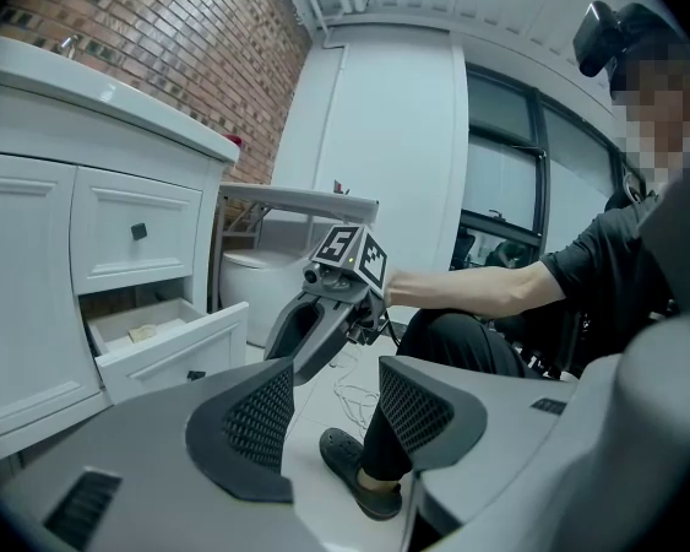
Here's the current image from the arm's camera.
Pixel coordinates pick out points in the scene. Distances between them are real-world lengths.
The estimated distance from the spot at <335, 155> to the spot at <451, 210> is 0.864 metres.
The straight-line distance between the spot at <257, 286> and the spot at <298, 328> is 0.561 metres.
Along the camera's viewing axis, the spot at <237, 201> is 0.931 metres out.
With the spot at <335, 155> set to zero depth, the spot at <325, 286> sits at -0.907 metres.
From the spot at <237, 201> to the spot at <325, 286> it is 1.028 metres.
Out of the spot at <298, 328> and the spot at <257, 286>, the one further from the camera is the spot at <257, 286>.
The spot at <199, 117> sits 0.534 metres from the camera.
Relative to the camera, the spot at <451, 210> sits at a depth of 1.054 metres.
